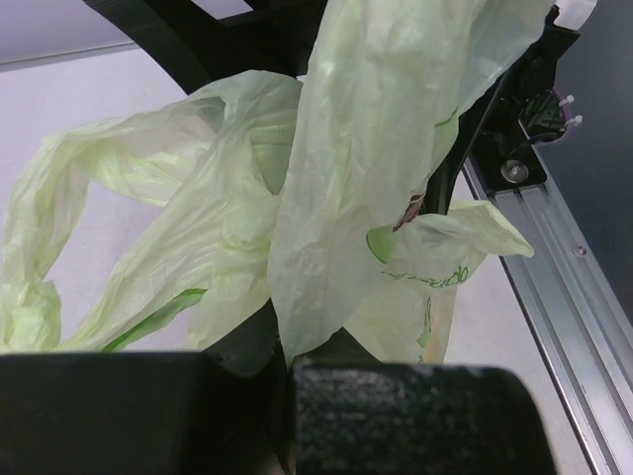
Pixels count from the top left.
**Roughly how much farther back than the surface at (x=322, y=223) is the surface at (x=78, y=46)? Give it in inches.**
19.9 inches

**Please report the distance between the lens and the surface at (x=512, y=140). Give it in inches.**
17.2 inches

**Give me the range from the camera to the surface at (x=545, y=195). Give it in inches.**
16.6 inches

**Compare the depth of the surface at (x=365, y=69) and the surface at (x=609, y=63). Which is farther?**
the surface at (x=609, y=63)

**What's the camera depth reading for the surface at (x=328, y=214)? Give it in inches.**
3.1 inches

**dist the surface at (x=512, y=140) to the surface at (x=78, y=46)? Give it in inches.**
24.7 inches

